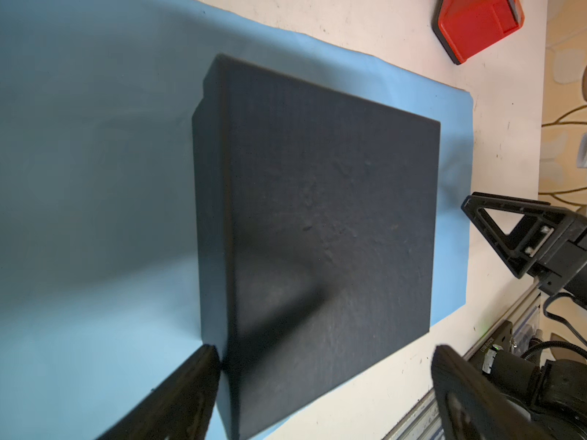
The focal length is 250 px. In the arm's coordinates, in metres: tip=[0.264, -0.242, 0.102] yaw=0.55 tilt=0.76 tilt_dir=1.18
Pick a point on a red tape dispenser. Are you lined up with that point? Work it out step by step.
Red tape dispenser: at (471, 23)
Where the gripper would land if it went straight down: (306, 345)
Gap right in the picture ≈ 0.211 m
Gap up in the picture ≈ 0.226 m
Picture right, in the arm's axes = (cos(yaw), sin(yaw)) = (cos(0.55), sin(0.55)) = (0.853, 0.523)
Picture up, in the arm's axes = (-sin(yaw), cos(yaw)) = (-0.523, 0.853)
Move = gap right × picture right + gap up × picture up = 0.211 × (0.853, 0.523) + 0.226 × (-0.523, 0.853) = (0.062, 0.303) m
Target = tip + move = (0.264, -0.242) + (0.062, 0.303) = (0.326, 0.061) m
Length of the move = √(0.062² + 0.303²) = 0.309 m
Lined up (within 0.02 m)? 0.309 ≥ 0.02, so no
